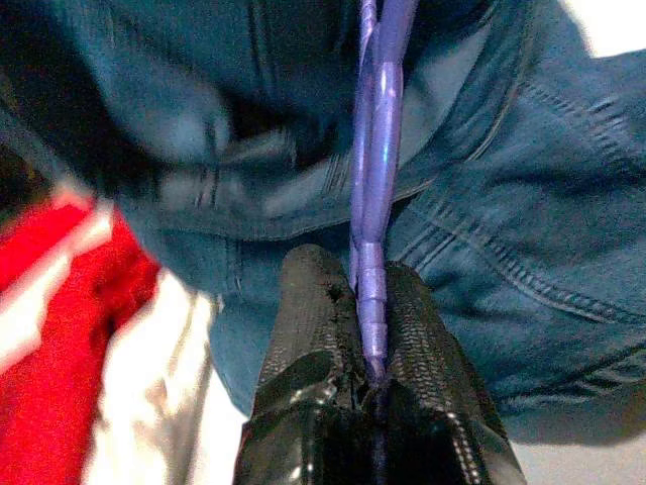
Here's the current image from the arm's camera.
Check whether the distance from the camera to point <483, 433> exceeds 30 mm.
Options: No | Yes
Yes
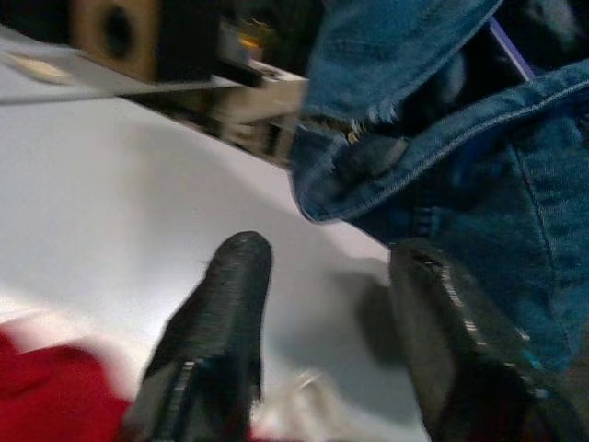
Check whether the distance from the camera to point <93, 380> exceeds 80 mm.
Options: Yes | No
Yes
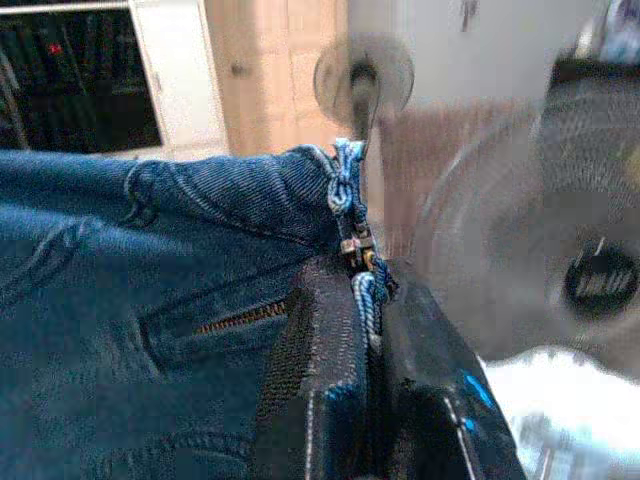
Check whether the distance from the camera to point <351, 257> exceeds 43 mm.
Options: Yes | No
Yes
